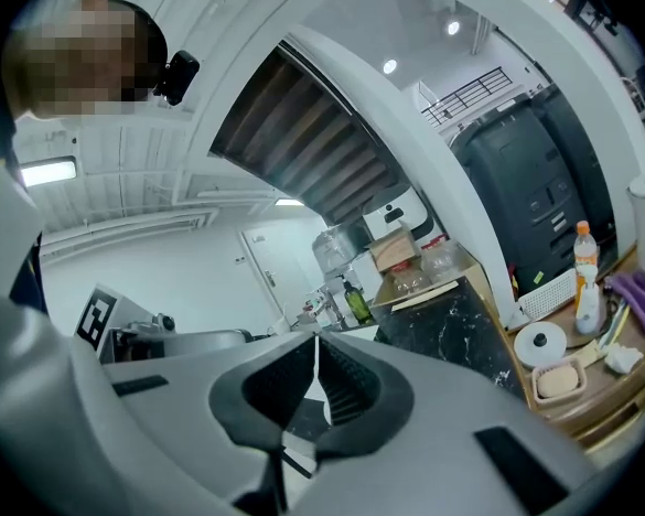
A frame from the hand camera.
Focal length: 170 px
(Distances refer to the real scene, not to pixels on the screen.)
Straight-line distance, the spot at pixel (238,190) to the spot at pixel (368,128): 6.9 feet.
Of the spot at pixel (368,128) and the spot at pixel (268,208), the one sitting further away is the spot at pixel (268,208).
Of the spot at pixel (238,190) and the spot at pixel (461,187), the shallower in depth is the spot at pixel (461,187).
